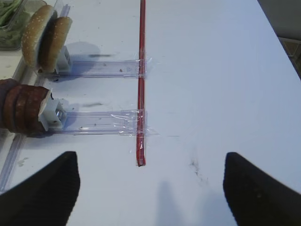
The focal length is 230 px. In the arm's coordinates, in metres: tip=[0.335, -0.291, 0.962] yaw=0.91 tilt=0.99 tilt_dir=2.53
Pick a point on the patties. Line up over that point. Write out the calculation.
Patties: pixel (20, 108)
Spot straight below the gripper: (159, 223)
Offset right in the image ≈ -0.166 m
Offset up in the image ≈ 0.117 m
Image right, in the arm's axes = (cos(yaw), sin(yaw)) = (cos(0.91), sin(0.91)) = (0.614, 0.790)
Image up, in the arm's axes = (-sin(yaw), cos(yaw)) = (-0.790, 0.614)
Move = offset right × image right + offset up × image up = -0.166 × (0.614, 0.790) + 0.117 × (-0.790, 0.614) = (-0.194, -0.059) m
Target = tip + move = (0.335, -0.291) + (-0.194, -0.059) = (0.141, -0.350) m
Length of the move = √((-0.194)² + (-0.059)²) = 0.203 m
Lined up before the move (within 0.02 m)? 0.203 ≥ 0.02, so no
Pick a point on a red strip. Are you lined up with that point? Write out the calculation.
Red strip: pixel (140, 84)
Spot straight below the gripper: (159, 223)
Offset right in the image ≈ -0.029 m
Offset up in the image ≈ 0.207 m
Image right, in the arm's axes = (cos(yaw), sin(yaw)) = (cos(0.91), sin(0.91)) = (0.614, 0.790)
Image up, in the arm's axes = (-sin(yaw), cos(yaw)) = (-0.790, 0.614)
Move = offset right × image right + offset up × image up = -0.029 × (0.614, 0.790) + 0.207 × (-0.790, 0.614) = (-0.181, 0.104) m
Target = tip + move = (0.335, -0.291) + (-0.181, 0.104) = (0.154, -0.187) m
Length of the move = √((-0.181)² + 0.104²) = 0.209 m
Lined up (within 0.02 m)? 0.209 ≥ 0.02, so no
